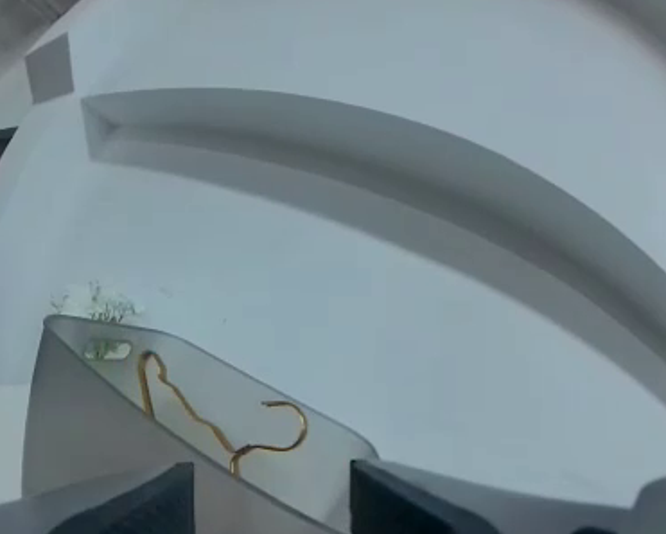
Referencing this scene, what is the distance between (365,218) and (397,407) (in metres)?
0.382

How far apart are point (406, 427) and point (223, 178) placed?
27.33 inches

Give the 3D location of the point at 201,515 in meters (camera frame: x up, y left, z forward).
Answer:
(-0.156, 0.077, 0.112)

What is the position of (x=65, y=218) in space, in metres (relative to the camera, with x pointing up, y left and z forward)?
(0.224, 0.904, 0.675)

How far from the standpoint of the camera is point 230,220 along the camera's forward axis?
23.94 inches

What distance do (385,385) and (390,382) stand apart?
0.012 meters

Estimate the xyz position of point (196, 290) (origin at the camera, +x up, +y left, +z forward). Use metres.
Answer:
(-0.045, 0.305, 0.559)

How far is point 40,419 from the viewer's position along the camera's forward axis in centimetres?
13.1

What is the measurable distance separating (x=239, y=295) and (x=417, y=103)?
50.5cm

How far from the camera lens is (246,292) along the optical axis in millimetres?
550

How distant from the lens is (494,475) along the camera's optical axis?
41.5 centimetres

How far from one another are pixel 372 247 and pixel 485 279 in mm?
236

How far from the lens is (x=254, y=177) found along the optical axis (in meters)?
0.641

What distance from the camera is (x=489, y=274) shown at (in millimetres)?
538

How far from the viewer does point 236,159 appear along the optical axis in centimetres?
66.4

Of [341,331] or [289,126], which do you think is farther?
[289,126]

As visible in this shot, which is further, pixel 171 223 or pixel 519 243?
pixel 171 223

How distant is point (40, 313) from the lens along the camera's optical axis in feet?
1.859

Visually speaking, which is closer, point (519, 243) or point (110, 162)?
point (519, 243)

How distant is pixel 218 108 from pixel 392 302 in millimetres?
598

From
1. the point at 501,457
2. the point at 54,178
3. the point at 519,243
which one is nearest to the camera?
the point at 501,457

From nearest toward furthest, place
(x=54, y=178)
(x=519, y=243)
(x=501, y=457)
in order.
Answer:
1. (x=501, y=457)
2. (x=519, y=243)
3. (x=54, y=178)

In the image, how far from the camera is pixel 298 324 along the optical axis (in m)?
0.524
